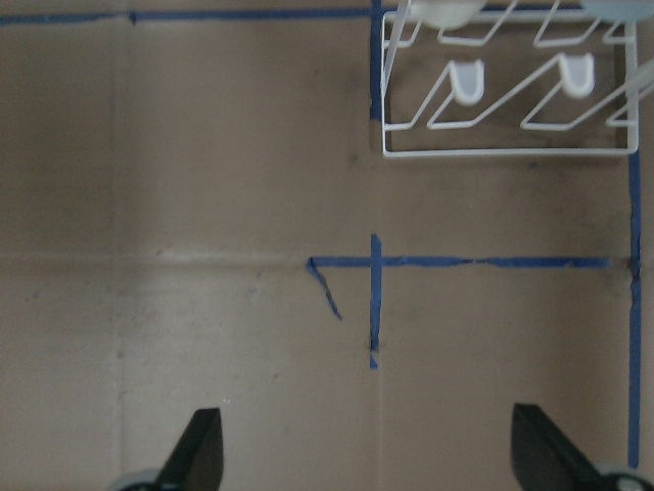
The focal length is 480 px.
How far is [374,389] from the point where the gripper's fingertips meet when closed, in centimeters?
29.9

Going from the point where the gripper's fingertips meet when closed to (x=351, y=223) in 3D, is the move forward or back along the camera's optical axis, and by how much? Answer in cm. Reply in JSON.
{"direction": "forward", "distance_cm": 28.9}

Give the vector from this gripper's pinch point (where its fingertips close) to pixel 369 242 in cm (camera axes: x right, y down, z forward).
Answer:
(2.6, -6.0, 28.8)

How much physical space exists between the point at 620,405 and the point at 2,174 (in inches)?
24.73

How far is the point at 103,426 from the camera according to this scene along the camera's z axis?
0.46 meters

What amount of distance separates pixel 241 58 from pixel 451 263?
27.8 centimetres

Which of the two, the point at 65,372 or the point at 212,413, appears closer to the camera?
the point at 212,413

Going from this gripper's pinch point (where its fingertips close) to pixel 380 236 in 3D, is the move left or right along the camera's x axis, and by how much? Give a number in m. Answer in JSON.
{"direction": "right", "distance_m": 0.037}

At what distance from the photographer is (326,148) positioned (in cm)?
45.0

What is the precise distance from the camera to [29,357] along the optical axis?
0.46 m

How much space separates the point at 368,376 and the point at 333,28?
0.33 m

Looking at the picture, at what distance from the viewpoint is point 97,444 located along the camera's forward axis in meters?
0.46

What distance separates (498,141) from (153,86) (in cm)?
33.1

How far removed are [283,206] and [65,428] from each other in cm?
30.1

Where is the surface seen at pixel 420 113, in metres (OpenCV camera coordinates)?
(0.085, -0.124, 0.444)

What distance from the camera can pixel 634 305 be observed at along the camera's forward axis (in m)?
0.44

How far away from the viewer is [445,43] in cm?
44.4

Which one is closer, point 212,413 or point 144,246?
point 212,413

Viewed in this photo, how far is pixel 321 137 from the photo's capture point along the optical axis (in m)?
0.45

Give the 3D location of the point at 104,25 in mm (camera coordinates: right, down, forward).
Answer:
(-217, -213, 458)

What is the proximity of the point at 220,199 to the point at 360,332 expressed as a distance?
0.18 metres

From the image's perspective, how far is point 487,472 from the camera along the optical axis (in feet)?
1.46

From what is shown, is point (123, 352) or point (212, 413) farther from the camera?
point (123, 352)

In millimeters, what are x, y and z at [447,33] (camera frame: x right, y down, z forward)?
(110, -199, 445)

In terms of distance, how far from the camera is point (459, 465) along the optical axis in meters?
0.44
